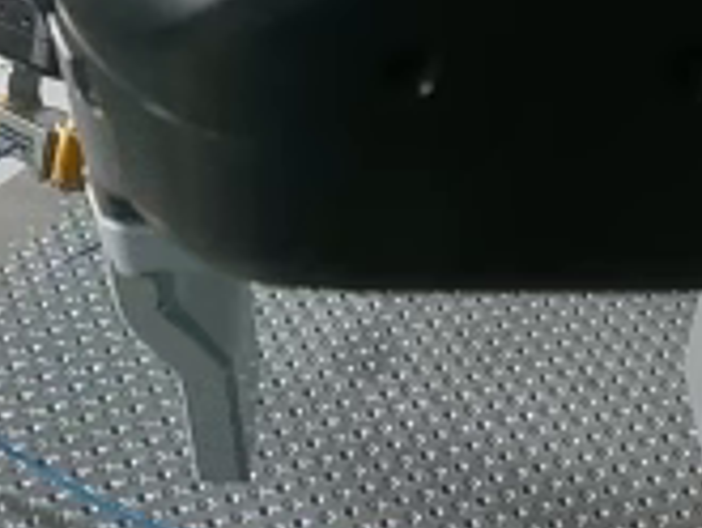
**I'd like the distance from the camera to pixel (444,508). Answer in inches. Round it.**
27 in.

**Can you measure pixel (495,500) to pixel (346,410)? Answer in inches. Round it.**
That's roughly 4 in.

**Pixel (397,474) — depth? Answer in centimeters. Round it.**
Roughly 70 cm.

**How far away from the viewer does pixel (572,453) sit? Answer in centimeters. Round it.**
The camera is 72 cm from pixel (572,453).

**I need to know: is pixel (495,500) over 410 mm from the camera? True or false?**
true

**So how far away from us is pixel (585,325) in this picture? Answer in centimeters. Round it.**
Roughly 83 cm from the viewpoint.

